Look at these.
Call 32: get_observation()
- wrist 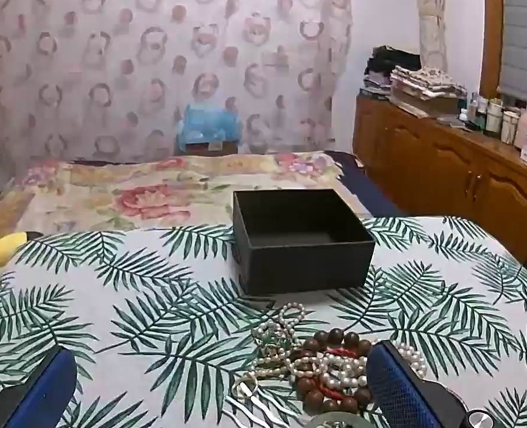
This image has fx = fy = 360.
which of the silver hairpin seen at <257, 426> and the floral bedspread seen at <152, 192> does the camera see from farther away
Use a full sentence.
Between the silver hairpin seen at <257, 426> and the floral bedspread seen at <152, 192>, the more distant from the lens is the floral bedspread.
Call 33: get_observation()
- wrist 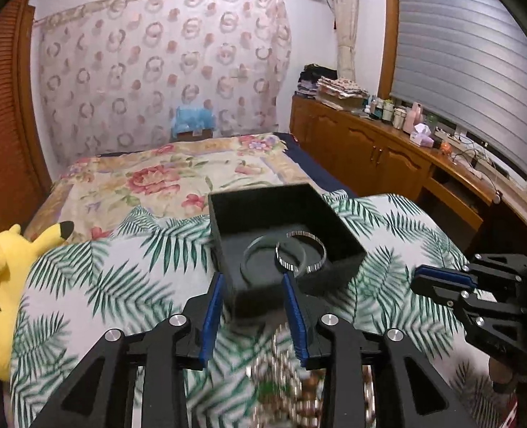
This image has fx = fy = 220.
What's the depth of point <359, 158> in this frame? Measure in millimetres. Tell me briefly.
Point <359, 158> appears at a camera distance of 1441 millimeters.
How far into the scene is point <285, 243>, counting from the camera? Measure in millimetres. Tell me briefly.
The depth of point <285, 243> is 260 millimeters.
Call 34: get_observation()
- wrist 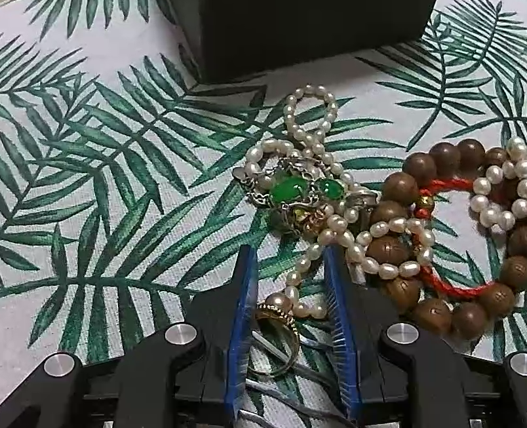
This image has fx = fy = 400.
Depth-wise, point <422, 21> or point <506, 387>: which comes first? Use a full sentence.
Between point <422, 21> and point <506, 387>, the lens is nearest to point <506, 387>.
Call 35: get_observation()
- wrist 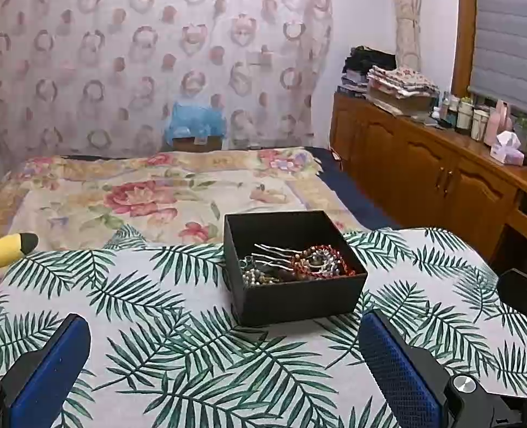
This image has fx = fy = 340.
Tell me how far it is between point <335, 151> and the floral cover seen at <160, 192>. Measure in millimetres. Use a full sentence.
Point <335, 151> and the floral cover seen at <160, 192> are 1583 millimeters apart.
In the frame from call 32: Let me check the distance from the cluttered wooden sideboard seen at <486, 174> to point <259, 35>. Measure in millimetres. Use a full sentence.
The segment joining the cluttered wooden sideboard seen at <486, 174> and point <259, 35> has a length of 1487 millimeters.
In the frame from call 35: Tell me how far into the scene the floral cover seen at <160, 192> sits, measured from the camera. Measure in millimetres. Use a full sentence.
From where the picture was taken, the floral cover seen at <160, 192> is about 1181 millimeters away.
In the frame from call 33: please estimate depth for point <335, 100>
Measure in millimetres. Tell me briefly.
Point <335, 100> appears at a camera distance of 1525 millimeters.
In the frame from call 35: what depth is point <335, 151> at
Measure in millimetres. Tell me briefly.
Looking through the camera, point <335, 151> is about 2422 millimeters away.
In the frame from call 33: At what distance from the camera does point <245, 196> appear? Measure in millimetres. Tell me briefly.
The distance between the lens and point <245, 196> is 254 millimeters.
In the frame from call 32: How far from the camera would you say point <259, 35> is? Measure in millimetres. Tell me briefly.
The distance from the camera to point <259, 35> is 2023 millimeters.
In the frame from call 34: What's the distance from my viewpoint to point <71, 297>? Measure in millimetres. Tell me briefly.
The depth of point <71, 297> is 127 millimeters.
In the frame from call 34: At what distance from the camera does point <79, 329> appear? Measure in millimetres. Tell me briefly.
The z-distance from the camera to point <79, 329> is 122 millimeters.
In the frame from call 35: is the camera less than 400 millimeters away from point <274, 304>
yep
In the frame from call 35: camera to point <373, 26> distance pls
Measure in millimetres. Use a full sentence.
Seen from the camera, point <373, 26> lies at a depth of 2111 millimeters.
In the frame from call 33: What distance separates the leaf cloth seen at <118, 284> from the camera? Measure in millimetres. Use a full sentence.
The distance between the lens and the leaf cloth seen at <118, 284> is 195 millimeters.
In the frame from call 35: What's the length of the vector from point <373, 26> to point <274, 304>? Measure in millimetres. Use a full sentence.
Measured point to point, point <373, 26> and point <274, 304> are 2463 millimeters apart.
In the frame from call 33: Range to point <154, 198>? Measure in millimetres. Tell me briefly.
From the lens, point <154, 198> is about 804 millimeters away.
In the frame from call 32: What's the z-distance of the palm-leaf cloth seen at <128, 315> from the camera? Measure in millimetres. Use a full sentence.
The range from the camera to the palm-leaf cloth seen at <128, 315> is 311 millimeters.
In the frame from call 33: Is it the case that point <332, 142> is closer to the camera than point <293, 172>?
nope
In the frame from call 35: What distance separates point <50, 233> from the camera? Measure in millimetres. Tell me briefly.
The picture puts point <50, 233> at a depth of 863 millimeters.
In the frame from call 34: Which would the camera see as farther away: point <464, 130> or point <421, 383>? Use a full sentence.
Looking at point <464, 130> and point <421, 383>, the one further back is point <464, 130>.
